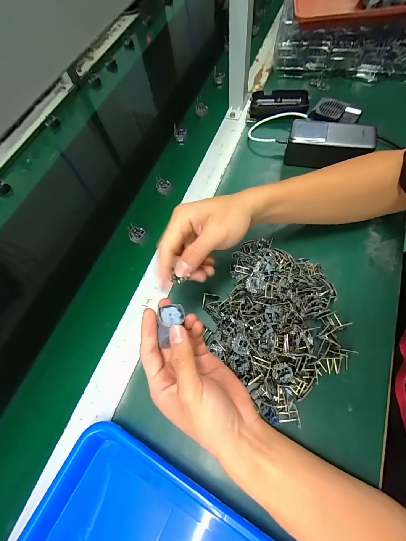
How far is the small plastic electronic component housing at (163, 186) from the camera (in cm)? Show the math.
Endpoints: (159, 175), (159, 193)
Real size ≈ 3.4 cm
Apparent size = 193 - 175 = 18 px
Focal length ≈ 240 px
Distance from the camera = focal length * real size / apparent size = 240 * 3.4 / 18 = 45.3 cm
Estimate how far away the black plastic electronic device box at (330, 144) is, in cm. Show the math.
Endpoints: (287, 140), (375, 148)
Real size ≈ 15.0 cm
Apparent size = sqrt((375 - 287)^2 + (148 - 140)^2) = 88 px
Distance from the camera = focal length * real size / apparent size = 240 * 15.0 / 88 = 40.9 cm
